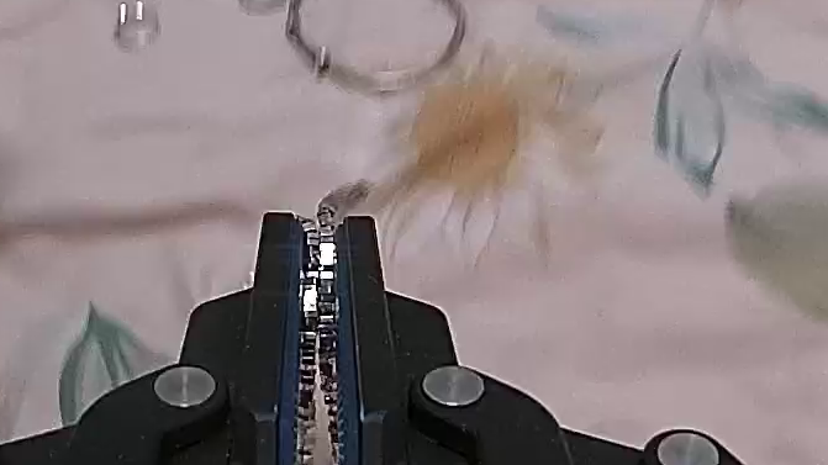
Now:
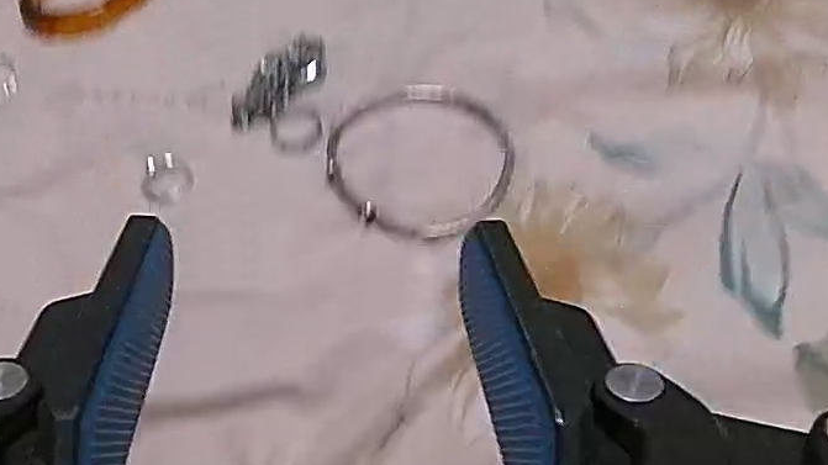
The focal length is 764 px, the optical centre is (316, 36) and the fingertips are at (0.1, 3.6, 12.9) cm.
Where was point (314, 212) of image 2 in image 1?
[273, 59]
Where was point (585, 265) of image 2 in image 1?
[523, 117]
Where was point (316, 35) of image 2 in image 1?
out of view
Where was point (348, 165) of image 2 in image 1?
[307, 22]
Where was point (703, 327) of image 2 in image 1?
[636, 179]
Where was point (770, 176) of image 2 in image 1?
[711, 59]
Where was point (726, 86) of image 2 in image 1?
out of view
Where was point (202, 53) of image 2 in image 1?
out of view
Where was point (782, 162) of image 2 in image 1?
[724, 48]
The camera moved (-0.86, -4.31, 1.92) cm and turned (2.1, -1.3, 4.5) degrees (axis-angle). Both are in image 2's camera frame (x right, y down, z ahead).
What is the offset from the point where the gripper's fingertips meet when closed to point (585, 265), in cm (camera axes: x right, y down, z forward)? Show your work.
In image 1: (523, 117)
Lens distortion: too large to triangulate
Depth by eye: about 22.3 cm
Right of the camera: about 8.5 cm
Down from the camera: about 7.2 cm
Offset = (right, down, depth) - fingertips = (8.5, 7.2, 22.3) - (0.1, 3.6, 12.9) = (8.4, 3.6, 9.4) cm
Is that point where the fingertips would close? no
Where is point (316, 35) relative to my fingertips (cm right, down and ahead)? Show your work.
In image 1: out of view, so can't triangulate
Depth by eye: about 34.2 cm
Right of the camera = (x - centre x) * depth / focal length = (316 - 316) * 34.2 / 764 = 0.0 cm
Down from the camera = (y - centre y) * depth / focal length = (35 - 36) * 34.2 / 764 = 0.0 cm
Offset = (right, down, depth) - fingertips = (0.0, 0.0, 34.2) - (0.1, 3.6, 12.9) = (-0.1, -3.6, 21.3) cm
Is that point where the fingertips would close? no
